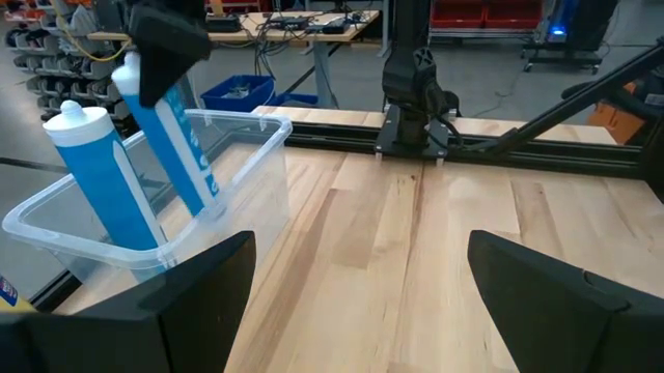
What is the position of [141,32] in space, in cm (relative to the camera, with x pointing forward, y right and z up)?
(23.4, -13.6, 11.0)

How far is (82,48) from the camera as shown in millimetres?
2283

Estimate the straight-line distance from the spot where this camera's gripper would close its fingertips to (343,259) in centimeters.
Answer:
32.4

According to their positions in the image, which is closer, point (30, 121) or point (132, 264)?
point (132, 264)

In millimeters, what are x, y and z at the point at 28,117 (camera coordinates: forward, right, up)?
(3136, -2887, 679)

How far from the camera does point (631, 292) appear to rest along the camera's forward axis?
6.5 centimetres

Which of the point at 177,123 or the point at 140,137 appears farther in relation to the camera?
the point at 140,137

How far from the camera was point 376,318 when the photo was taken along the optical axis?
0.357 meters

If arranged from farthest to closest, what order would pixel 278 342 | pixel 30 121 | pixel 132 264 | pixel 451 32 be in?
pixel 451 32, pixel 30 121, pixel 278 342, pixel 132 264

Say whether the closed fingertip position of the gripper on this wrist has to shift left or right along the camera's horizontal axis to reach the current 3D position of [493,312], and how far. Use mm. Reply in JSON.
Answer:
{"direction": "right", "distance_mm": 35}

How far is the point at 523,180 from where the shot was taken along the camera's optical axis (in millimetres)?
533

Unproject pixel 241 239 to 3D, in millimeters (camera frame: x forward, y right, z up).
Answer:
(97, -27, -15)

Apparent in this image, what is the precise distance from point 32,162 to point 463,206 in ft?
10.151

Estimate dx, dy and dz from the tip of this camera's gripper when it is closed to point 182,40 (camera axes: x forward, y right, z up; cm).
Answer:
(13.6, -12.3, 12.9)

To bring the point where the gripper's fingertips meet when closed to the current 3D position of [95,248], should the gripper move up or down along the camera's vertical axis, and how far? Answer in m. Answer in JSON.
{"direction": "down", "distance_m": 0.026}

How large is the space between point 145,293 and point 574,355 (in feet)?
0.281

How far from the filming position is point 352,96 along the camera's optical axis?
9.848 feet

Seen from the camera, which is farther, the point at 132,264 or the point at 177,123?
the point at 177,123

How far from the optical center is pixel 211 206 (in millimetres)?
288

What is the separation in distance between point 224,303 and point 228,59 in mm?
4234

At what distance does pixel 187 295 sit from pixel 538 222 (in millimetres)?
498

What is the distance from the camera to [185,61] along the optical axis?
0.862ft

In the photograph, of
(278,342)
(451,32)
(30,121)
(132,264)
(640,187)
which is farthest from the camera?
(451,32)

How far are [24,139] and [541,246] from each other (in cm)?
372.0

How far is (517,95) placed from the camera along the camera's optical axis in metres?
2.770

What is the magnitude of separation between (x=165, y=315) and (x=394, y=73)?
518 millimetres

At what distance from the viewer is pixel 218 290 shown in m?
0.079
